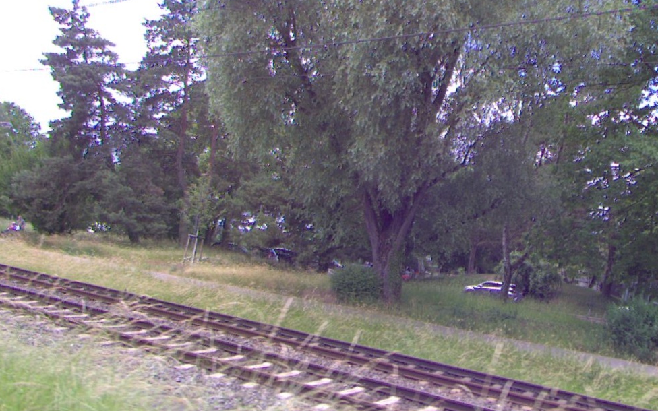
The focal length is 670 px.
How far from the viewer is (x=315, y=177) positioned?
2787 cm

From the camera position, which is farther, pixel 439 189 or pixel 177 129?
pixel 177 129

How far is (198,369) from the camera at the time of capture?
9.89 m

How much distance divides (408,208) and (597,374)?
470 inches

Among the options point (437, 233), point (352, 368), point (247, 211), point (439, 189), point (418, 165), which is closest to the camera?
point (352, 368)

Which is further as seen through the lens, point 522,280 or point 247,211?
point 522,280

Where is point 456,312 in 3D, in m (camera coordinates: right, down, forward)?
(5.11, 4.09, 26.07)

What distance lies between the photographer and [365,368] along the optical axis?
11.9m

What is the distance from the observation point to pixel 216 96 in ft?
92.0

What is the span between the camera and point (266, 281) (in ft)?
95.4

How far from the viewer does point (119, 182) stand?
4275 cm

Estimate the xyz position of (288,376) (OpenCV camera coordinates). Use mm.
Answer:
(-610, 2545, 10363)

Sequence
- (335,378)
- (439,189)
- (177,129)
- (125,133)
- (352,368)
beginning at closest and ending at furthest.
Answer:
(335,378) → (352,368) → (439,189) → (125,133) → (177,129)

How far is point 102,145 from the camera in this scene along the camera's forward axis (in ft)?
143

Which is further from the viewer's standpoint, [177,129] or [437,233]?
[177,129]

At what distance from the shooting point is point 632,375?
555 inches

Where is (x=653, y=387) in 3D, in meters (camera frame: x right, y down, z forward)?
(7.10, 3.83, 13.39)

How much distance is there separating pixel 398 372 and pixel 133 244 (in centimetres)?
3373

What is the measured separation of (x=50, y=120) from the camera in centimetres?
4352

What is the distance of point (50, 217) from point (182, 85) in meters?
11.6

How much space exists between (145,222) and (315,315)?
25755mm

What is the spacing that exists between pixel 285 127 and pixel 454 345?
41.8 feet

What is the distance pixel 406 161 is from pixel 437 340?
6846 mm
